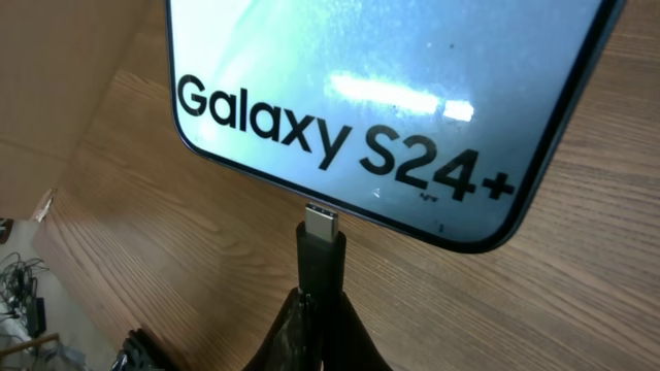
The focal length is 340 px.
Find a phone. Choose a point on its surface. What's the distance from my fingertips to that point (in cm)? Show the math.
Where the fingertips would meet: pixel (326, 306), depth ≈ 9.5 cm
Phone: pixel (388, 104), depth ≈ 5.5 cm
Ahead = object depth − fingertip depth = 5.5 − 9.5 = -4.0 cm
Right of the fingertips ≈ 1.0 cm
Down from the fingertips ≈ -4.8 cm
Straight-line distance = √(ahead² + right² + down²) = √((-4.0)² + 1.0² + (-4.8)²) = 6.3 cm
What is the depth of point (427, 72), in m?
0.051
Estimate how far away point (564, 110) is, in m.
0.046
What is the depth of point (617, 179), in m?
0.317
